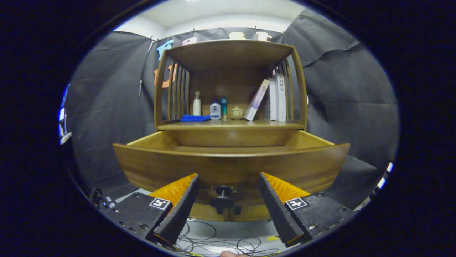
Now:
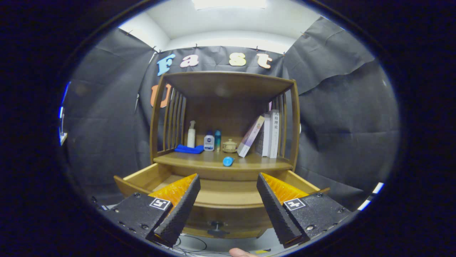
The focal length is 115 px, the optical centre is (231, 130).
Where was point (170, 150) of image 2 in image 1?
[175, 120]
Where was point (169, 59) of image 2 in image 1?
[168, 44]
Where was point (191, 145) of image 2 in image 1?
[197, 114]
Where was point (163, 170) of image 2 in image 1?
[169, 140]
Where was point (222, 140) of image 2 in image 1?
[228, 107]
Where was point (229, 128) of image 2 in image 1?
[235, 97]
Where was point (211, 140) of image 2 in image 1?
[217, 107]
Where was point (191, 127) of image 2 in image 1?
[196, 98]
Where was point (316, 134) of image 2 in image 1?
[323, 104]
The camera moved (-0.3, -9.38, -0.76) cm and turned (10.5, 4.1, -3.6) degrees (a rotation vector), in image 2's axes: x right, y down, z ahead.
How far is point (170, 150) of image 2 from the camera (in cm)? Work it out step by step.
Match in image 1: (175, 120)
Lens distortion: too large to triangulate
Depth ≈ 49.4 cm
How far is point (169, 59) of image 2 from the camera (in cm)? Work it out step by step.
Match in image 1: (168, 44)
Lens distortion: too large to triangulate
Depth ≈ 101.5 cm
